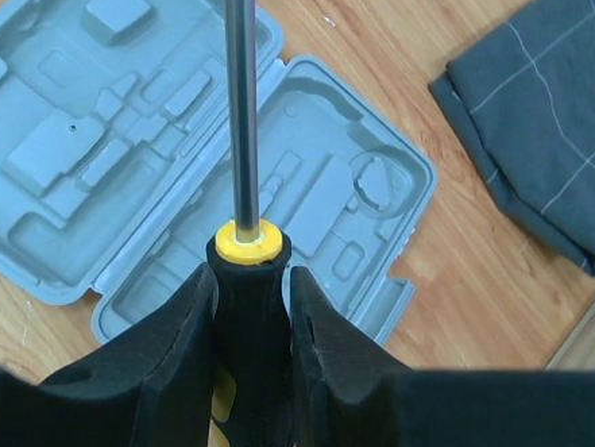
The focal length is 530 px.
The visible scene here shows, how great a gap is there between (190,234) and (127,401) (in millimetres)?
234

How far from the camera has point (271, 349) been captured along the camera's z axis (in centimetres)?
12.0

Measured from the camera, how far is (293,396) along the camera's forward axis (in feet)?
0.41

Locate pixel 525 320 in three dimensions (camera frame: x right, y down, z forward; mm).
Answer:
(163, 69, 381)

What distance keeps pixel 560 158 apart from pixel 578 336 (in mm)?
129

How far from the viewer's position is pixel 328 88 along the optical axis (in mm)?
322

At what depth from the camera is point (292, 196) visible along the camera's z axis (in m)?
0.31

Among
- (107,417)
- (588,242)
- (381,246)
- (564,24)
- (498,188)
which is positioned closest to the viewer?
(107,417)

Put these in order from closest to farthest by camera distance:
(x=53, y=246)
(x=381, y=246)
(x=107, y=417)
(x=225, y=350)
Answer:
(x=107, y=417), (x=225, y=350), (x=53, y=246), (x=381, y=246)

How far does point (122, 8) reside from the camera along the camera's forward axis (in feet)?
0.91

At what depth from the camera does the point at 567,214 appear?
14.11 inches

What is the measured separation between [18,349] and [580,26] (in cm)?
44.9

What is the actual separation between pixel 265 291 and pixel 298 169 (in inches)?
8.47

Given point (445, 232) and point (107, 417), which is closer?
point (107, 417)

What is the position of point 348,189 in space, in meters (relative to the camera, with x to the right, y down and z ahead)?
(0.031, -0.020, 0.318)

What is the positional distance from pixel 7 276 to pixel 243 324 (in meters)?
0.17

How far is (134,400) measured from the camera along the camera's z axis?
60mm

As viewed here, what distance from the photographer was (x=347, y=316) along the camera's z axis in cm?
30.6

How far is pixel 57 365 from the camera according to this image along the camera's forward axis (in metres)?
0.26

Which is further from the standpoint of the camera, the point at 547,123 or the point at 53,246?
the point at 547,123

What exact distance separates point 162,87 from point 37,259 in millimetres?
115

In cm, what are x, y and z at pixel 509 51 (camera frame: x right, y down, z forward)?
(15.1, -12.2, 37.4)

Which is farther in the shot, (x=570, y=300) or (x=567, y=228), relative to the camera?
(x=570, y=300)
